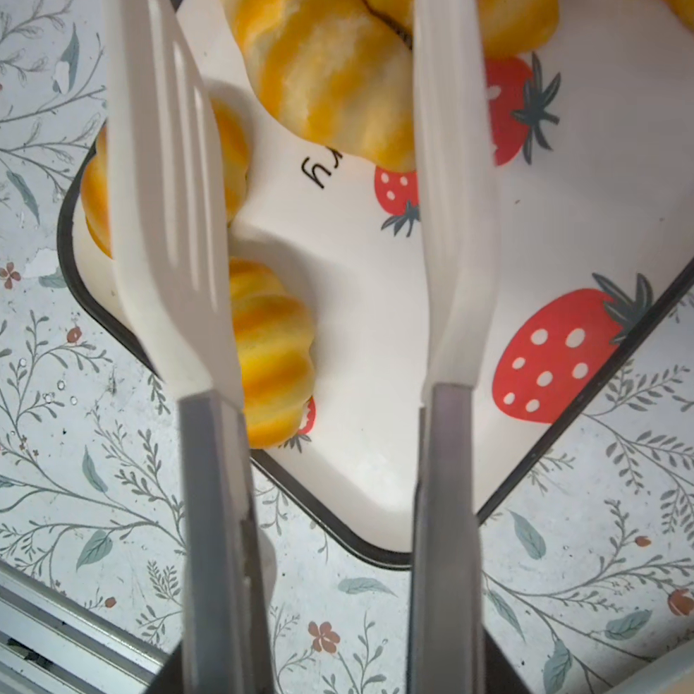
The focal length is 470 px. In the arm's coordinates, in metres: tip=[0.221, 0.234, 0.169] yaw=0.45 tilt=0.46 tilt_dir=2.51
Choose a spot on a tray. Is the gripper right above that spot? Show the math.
Tray: pixel (654, 185)
Where the gripper would land: (340, 636)
Error right in the image: about 0.106 m
Error up in the image: about 0.119 m
Image right, in the arm's axes = (cos(yaw), sin(yaw)) = (cos(0.45), sin(0.45)) = (0.900, 0.435)
Image up, in the arm's axes = (-sin(yaw), cos(yaw)) = (-0.435, 0.900)
Move = error right * image right + error up * image up = 0.106 * (0.900, 0.435) + 0.119 * (-0.435, 0.900) = (0.044, 0.153) m
Goal = tip + move = (0.221, 0.234) + (0.044, 0.153) = (0.265, 0.387) m
Length of the move = sqrt(0.044^2 + 0.153^2) = 0.159 m
Lined up (within 0.02 m)? 0.159 >= 0.02, so no
